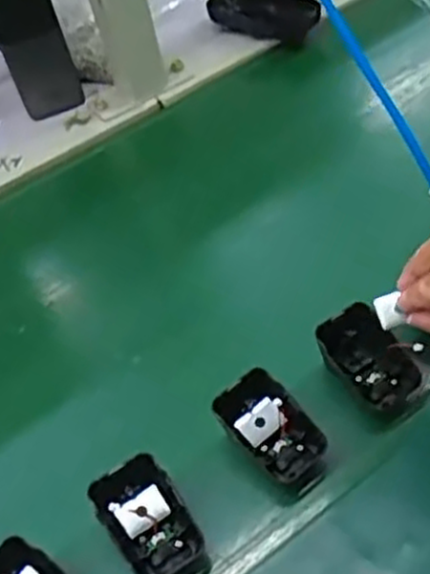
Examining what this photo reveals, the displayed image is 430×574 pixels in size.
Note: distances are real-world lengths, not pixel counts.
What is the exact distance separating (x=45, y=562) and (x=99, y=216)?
323 mm

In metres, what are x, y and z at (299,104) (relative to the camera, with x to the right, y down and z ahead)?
(0.076, -0.159, 0.683)

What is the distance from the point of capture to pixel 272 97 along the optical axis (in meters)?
0.71

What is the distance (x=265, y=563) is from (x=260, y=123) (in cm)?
40.2

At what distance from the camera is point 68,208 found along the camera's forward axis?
66.1 centimetres

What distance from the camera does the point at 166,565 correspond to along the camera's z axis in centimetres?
43.4

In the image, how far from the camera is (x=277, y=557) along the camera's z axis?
0.43 meters

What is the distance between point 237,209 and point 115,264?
0.11m

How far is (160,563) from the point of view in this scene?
43.4cm

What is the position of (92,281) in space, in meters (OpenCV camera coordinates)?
(-0.100, -0.003, 0.652)

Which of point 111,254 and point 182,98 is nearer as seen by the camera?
point 111,254

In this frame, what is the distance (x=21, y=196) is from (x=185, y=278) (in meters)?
0.15

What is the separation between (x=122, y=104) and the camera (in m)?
0.72

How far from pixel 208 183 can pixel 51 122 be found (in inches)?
6.39

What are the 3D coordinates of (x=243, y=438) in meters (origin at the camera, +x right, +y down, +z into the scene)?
(0.018, 0.095, 0.470)

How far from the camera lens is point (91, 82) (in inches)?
29.91

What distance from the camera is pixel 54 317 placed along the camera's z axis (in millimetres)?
632

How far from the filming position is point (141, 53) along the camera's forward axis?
70.3 cm

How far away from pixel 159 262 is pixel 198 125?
12.8cm
